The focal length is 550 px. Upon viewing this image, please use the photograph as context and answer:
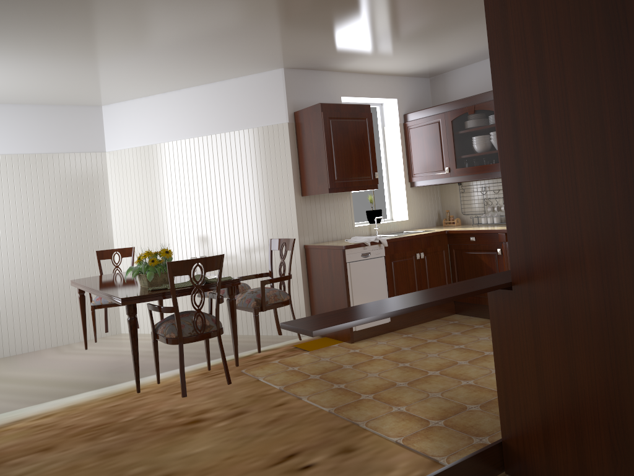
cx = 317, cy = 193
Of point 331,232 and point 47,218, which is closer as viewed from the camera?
point 331,232

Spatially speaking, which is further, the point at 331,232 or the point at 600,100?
the point at 331,232

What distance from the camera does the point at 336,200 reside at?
17.2 feet

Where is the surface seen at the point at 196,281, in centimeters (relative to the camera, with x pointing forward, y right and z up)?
(306, -67, -49)

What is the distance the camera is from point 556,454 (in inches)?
80.6

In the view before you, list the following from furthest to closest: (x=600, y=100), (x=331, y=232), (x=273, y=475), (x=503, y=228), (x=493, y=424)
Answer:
(x=331, y=232) → (x=503, y=228) → (x=493, y=424) → (x=273, y=475) → (x=600, y=100)

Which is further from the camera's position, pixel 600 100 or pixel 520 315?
pixel 520 315

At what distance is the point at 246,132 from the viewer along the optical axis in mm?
5182

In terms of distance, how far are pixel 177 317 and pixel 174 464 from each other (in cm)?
74

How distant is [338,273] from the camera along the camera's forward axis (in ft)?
15.1

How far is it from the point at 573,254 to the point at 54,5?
2.98 m

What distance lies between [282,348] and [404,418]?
186 cm

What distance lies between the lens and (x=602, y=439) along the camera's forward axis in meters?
1.90

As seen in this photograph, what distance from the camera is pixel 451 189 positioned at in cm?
591

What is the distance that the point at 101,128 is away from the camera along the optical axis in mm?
5891

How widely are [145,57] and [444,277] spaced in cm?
328

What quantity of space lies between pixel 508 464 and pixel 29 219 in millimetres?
4927

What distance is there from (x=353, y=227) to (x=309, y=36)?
1.96 meters

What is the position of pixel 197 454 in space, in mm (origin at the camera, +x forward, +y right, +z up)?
(2722, -596, -1294)

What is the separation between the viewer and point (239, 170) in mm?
5220

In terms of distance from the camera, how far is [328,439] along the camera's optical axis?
2757mm

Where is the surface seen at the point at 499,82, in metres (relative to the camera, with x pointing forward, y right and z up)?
(2.14, 0.72, 0.44)

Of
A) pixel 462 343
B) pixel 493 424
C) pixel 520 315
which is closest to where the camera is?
pixel 520 315
